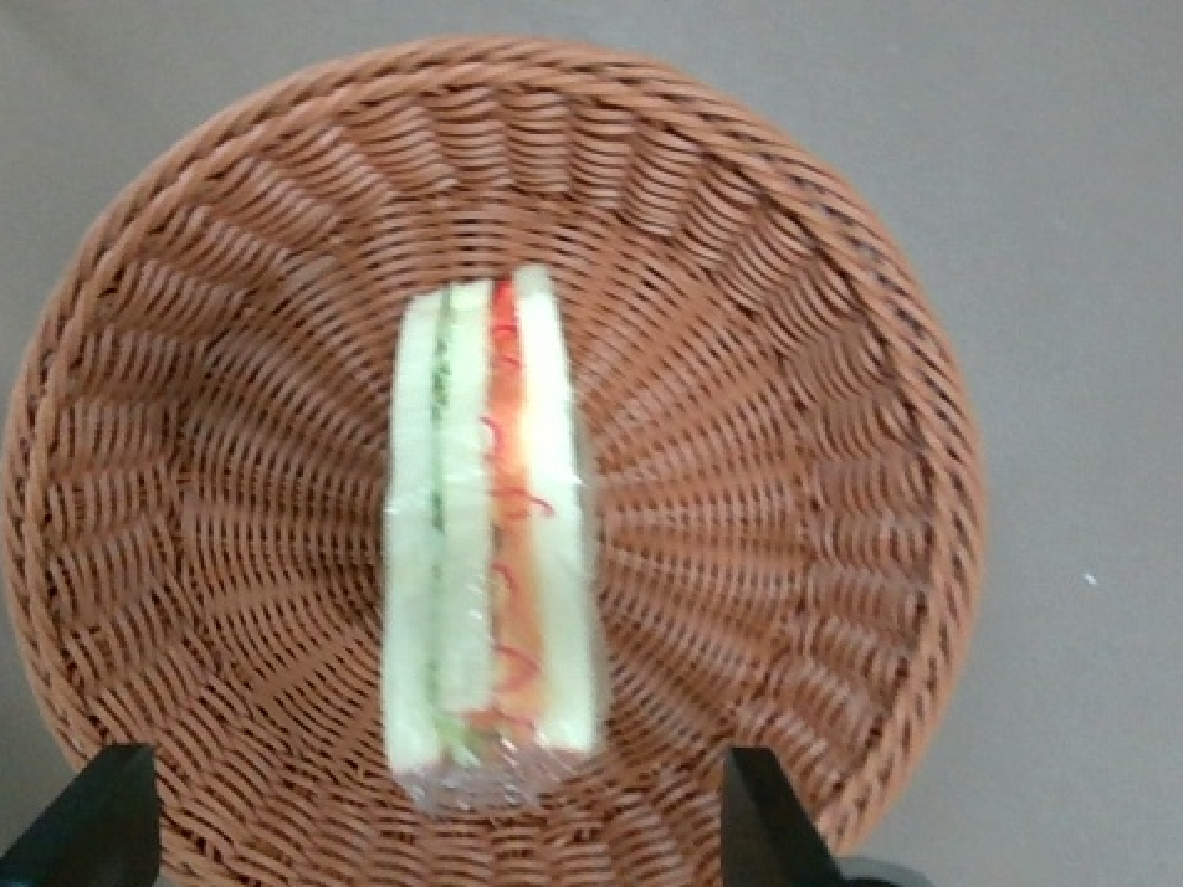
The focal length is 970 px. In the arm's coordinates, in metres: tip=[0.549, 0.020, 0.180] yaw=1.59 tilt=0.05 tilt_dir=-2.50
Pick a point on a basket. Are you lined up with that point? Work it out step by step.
Basket: pixel (217, 490)
Spot straight below the gripper: (471, 651)
Gap right in the image ~ -0.095 m
Gap up in the image ~ 0.021 m
Image right, in the arm's axes = (cos(yaw), sin(yaw)) = (cos(1.59), sin(1.59)) = (-0.019, 1.000)
Image up, in the arm's axes = (-sin(yaw), cos(yaw)) = (-1.000, -0.019)
Move = gap right * image right + gap up * image up = -0.095 * (-0.019, 1.000) + 0.021 * (-1.000, -0.019) = (-0.019, -0.095) m
Goal = tip + move = (0.549, 0.020) + (-0.019, -0.095) = (0.530, -0.075) m
Length of the move = sqrt((-0.019)**2 + (-0.095)**2) = 0.097 m
Lined up (within 0.02 m)? 0.097 >= 0.02, so no
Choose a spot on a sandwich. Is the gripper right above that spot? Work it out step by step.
Sandwich: pixel (493, 527)
Spot straight below the gripper: (471, 651)
Gap right in the image ~ 0.003 m
Gap up in the image ~ 0.024 m
Image right, in the arm's axes = (cos(yaw), sin(yaw)) = (cos(1.59), sin(1.59)) = (-0.019, 1.000)
Image up, in the arm's axes = (-sin(yaw), cos(yaw)) = (-1.000, -0.019)
Move = gap right * image right + gap up * image up = 0.003 * (-0.019, 1.000) + 0.024 * (-1.000, -0.019) = (-0.024, 0.003) m
Goal = tip + move = (0.549, 0.020) + (-0.024, 0.003) = (0.525, 0.023) m
Length of the move = sqrt((-0.024)**2 + 0.003**2) = 0.024 m
Lined up (within 0.02 m)? 0.024 >= 0.02, so no
